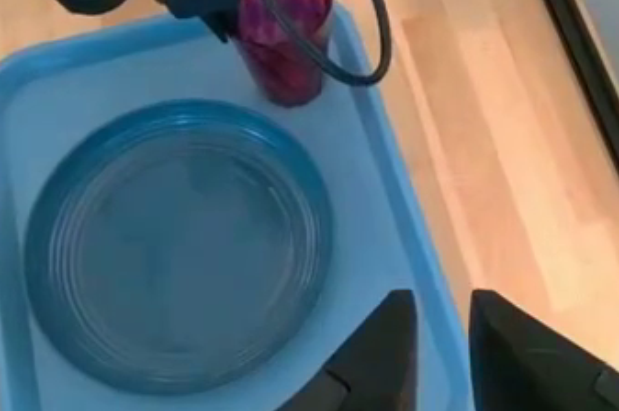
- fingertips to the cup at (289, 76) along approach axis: 44 centimeters
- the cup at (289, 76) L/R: left
